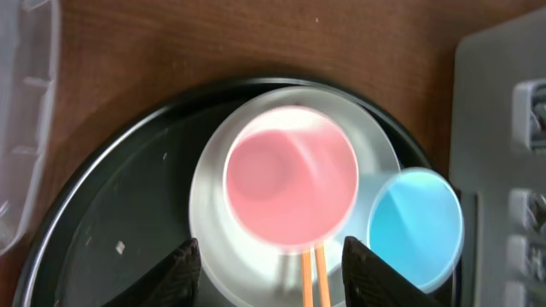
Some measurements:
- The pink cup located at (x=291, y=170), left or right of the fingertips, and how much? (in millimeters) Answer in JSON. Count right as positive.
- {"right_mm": 15}
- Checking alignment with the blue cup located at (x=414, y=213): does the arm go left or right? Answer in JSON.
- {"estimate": "right"}
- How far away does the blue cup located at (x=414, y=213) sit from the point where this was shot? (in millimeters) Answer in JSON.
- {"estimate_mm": 204}
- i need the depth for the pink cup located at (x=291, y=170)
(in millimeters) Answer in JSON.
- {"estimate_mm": 228}
